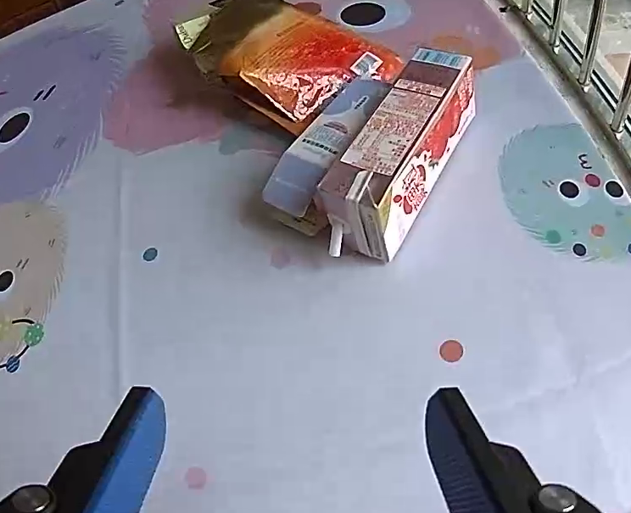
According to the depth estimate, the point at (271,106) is 37 centimeters from the camera.
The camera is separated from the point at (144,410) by 10 centimeters.
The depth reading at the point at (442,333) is 28 centimeters.
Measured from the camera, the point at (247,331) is 30 centimeters away.
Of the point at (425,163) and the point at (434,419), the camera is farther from the point at (425,163).
